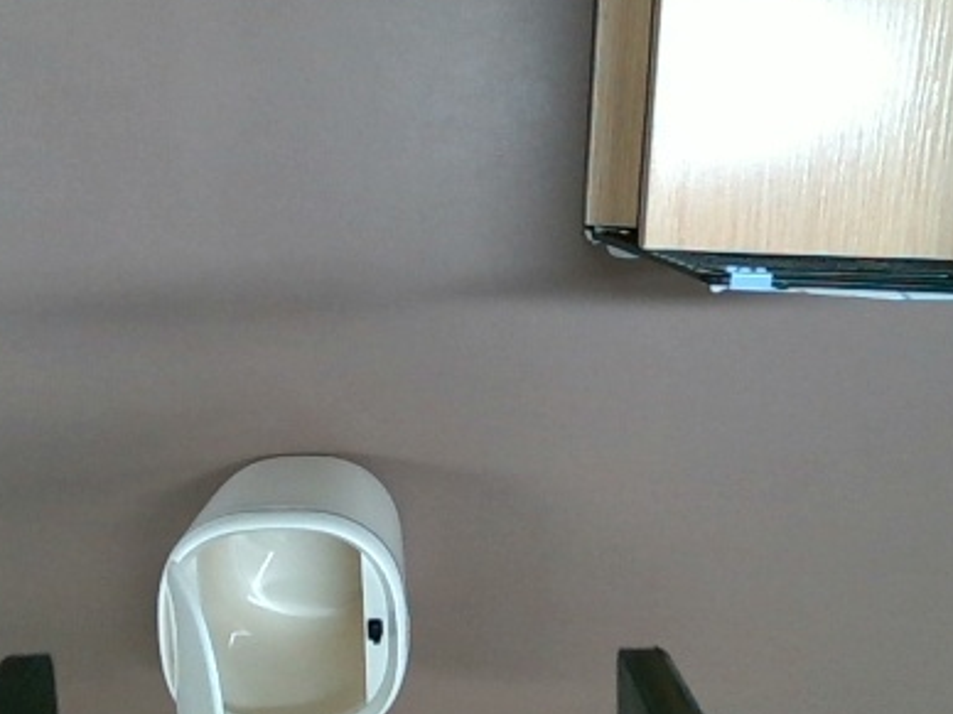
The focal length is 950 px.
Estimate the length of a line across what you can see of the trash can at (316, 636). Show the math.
Real size ≈ 13.2 cm
Edge pixels: (161, 648), (408, 629)
Size in pixels = √((408 − 161)² + (648 − 629)²) = 248 px
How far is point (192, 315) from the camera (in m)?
0.598
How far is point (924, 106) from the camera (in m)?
0.433
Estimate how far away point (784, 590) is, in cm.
62.4
